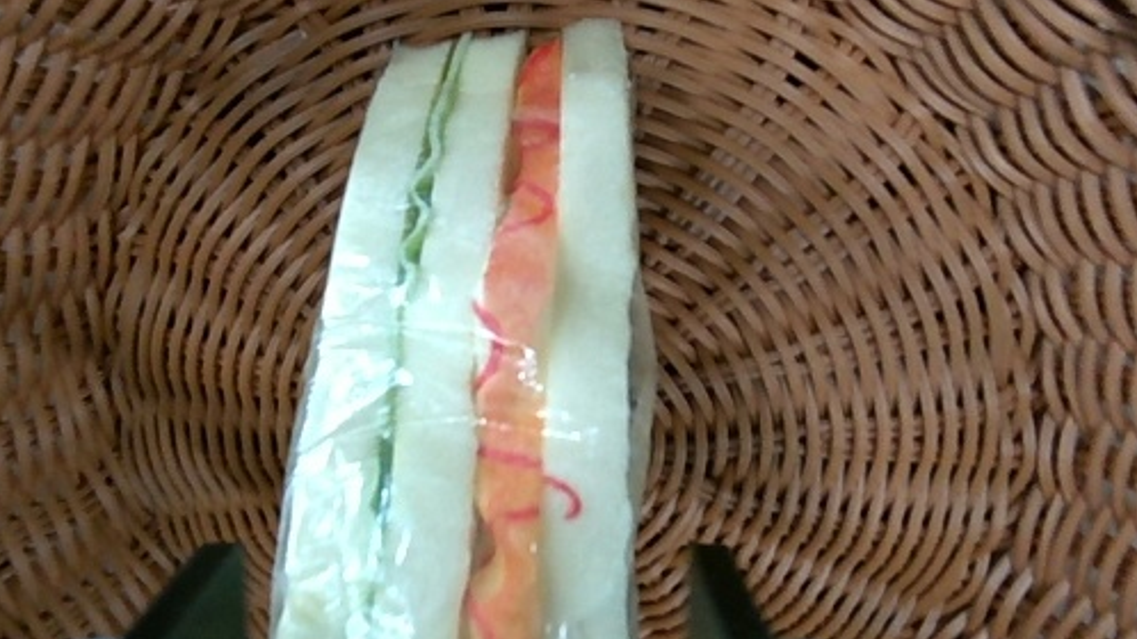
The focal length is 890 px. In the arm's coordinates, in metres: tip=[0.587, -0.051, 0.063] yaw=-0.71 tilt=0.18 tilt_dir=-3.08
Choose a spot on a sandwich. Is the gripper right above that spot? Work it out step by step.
Sandwich: at (476, 482)
Spot straight below the gripper: (472, 569)
Offset right in the picture ≈ 0.008 m
Offset up in the picture ≈ 0.034 m
Picture right, in the arm's axes = (cos(yaw), sin(yaw)) = (cos(-0.71), sin(-0.71)) = (0.758, -0.652)
Picture up, in the arm's axes = (-sin(yaw), cos(yaw)) = (0.652, 0.758)
Move = offset right * picture right + offset up * picture up = 0.008 * (0.758, -0.652) + 0.034 * (0.652, 0.758) = (0.028, 0.021) m
Target = tip + move = (0.587, -0.051) + (0.028, 0.021) = (0.615, -0.030) m
Distance to move = sqrt(0.028^2 + 0.021^2) = 0.035 m
Lined up (within 0.02 m)? 0.035 >= 0.02, so no
